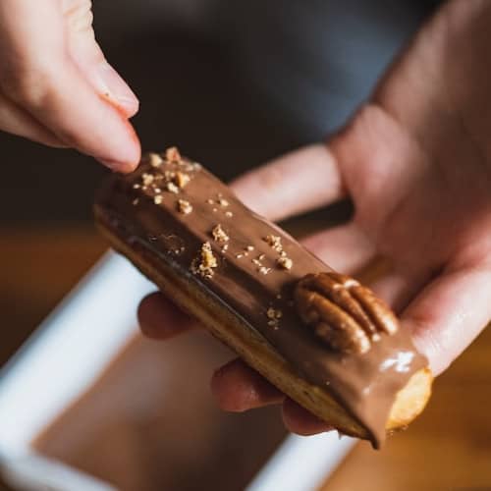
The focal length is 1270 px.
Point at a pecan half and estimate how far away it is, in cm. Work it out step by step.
Pixel: (343, 311)
Edge pixels: (296, 287), (391, 334)
Apparent span = √((391 - 296)² + (334 - 287)²) = 106 px
Physical span ≈ 2.9 cm
Distance = focal length · physical span / apparent span = 1270 · 2.9 / 106 = 34.7 cm
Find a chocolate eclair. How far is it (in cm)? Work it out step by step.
Pixel: (265, 296)
Edge pixels: (112, 175), (415, 416)
Apparent span = √((415 - 112)² + (416 - 175)²) = 387 px
Physical span ≈ 11.1 cm
Distance = focal length · physical span / apparent span = 1270 · 11.1 / 387 = 36.4 cm
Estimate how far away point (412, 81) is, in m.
0.482
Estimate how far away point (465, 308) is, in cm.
39.3
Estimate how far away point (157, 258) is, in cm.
38.5
